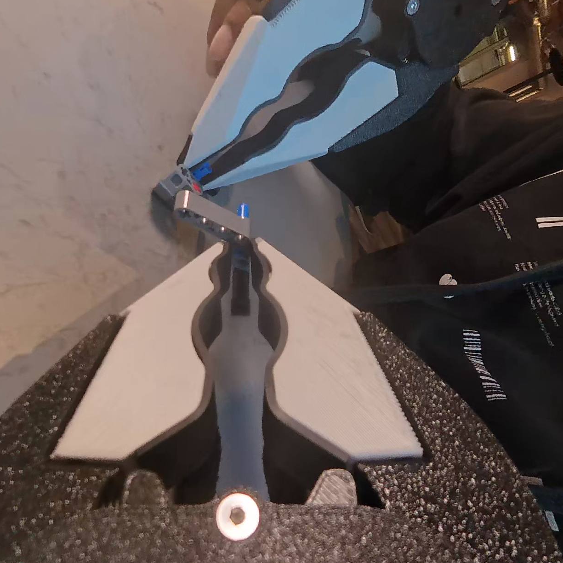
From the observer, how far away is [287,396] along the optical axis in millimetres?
75

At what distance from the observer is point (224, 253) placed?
12.3 centimetres

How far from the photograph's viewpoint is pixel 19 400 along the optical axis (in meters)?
0.069

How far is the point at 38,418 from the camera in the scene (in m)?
0.065

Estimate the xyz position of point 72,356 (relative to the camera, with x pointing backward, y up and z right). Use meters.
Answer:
(-0.079, -0.017, -0.047)

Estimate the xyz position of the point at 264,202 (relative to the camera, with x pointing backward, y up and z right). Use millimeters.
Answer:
(-249, 53, -14)

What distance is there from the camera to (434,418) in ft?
0.241

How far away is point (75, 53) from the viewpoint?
0.472 feet

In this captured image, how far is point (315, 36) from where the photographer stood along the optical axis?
145 mm

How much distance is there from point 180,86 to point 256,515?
8.41 inches

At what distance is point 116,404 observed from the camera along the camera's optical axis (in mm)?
70

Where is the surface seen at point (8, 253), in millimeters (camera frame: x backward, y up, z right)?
(-102, 8, -81)

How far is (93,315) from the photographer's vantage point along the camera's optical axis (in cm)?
12.0
